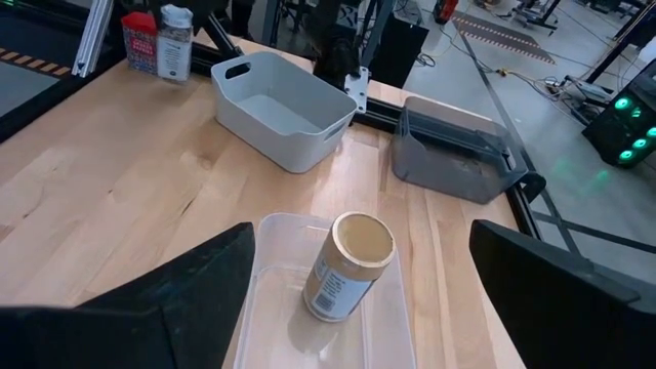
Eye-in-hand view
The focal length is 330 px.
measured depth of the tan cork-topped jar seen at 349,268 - 10.7 in
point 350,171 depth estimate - 20.7 in
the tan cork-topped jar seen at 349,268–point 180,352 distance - 8.6 in
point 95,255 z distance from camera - 13.0 in
